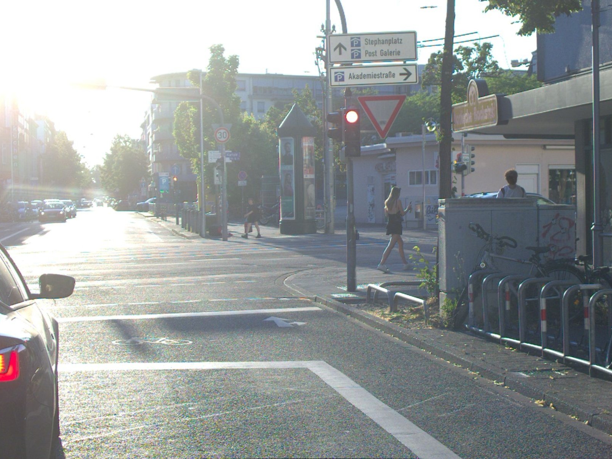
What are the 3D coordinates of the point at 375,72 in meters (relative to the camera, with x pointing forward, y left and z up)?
(21.98, -1.16, 2.61)

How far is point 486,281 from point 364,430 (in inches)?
246

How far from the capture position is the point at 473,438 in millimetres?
8746

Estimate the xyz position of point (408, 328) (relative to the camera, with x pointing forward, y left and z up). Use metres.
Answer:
(15.61, -1.22, -1.17)

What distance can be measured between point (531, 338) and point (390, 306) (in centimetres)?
493

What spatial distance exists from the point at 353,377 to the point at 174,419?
8.94ft

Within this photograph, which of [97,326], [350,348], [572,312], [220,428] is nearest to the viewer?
[220,428]

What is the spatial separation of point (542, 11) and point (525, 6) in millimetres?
365

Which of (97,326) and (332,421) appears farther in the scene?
(97,326)

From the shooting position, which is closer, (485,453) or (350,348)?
(485,453)

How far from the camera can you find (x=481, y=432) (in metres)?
9.00

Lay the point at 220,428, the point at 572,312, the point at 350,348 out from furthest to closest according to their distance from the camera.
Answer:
the point at 350,348 → the point at 572,312 → the point at 220,428

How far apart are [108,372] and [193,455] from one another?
4.23 meters

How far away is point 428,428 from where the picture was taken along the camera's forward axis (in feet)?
30.0

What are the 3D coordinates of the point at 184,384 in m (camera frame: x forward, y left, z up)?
(11.22, 1.04, -1.32)

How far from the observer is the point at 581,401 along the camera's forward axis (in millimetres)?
9875

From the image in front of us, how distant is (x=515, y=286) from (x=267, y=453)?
761 centimetres

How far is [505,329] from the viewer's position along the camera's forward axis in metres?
15.0

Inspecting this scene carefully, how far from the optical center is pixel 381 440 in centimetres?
860

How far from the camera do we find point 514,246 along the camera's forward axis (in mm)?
14739

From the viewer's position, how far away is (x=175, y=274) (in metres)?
28.2

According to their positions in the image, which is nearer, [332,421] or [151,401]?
[332,421]

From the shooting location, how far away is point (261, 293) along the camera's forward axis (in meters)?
22.5
